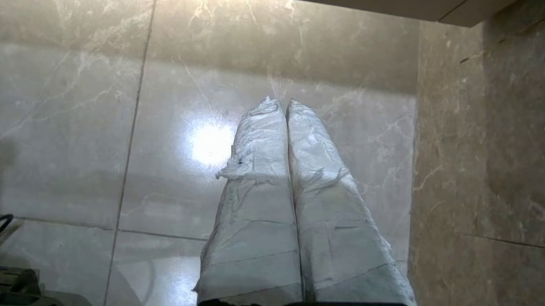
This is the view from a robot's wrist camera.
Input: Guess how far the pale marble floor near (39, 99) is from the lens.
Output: 0.713 m
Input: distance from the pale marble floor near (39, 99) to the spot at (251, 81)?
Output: 0.406 m
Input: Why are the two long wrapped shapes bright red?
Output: They aren't red; their wrapping is white or pale grey.
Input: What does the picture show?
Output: Two long, tapered shapes in crinkled pale wrapping extend side by side over a shiny tiled floor with light veining, next to a browner stone surface.
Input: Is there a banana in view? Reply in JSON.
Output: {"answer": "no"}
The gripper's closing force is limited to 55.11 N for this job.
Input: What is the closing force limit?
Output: The closing force limit is 55.11 N.
